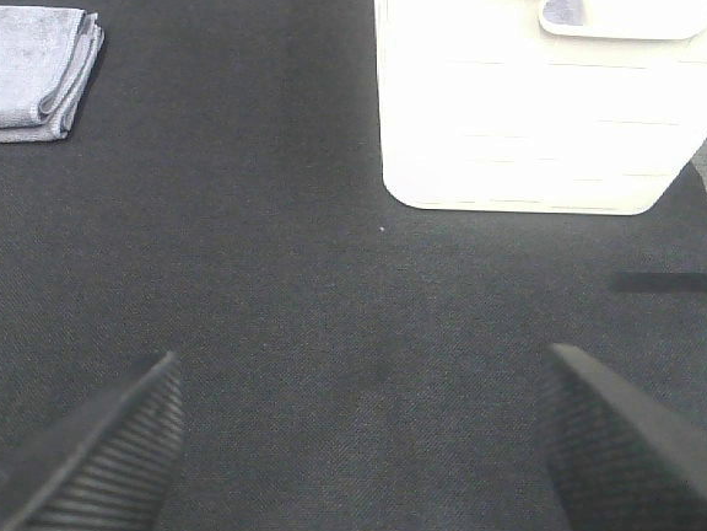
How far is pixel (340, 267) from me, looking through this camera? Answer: About 434 mm.
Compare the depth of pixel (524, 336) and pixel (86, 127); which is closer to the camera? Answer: Pixel (524, 336), by the look of it.
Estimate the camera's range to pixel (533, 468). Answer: Estimated at 355 mm.
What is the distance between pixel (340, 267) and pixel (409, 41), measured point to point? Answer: That's roughly 163 mm.
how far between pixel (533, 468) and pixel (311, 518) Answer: I'd say 127 mm.
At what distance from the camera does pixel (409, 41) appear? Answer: 343 mm from the camera.
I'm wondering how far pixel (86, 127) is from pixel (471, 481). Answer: 402 mm
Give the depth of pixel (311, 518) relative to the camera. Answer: The camera is 336 mm from pixel (311, 518).
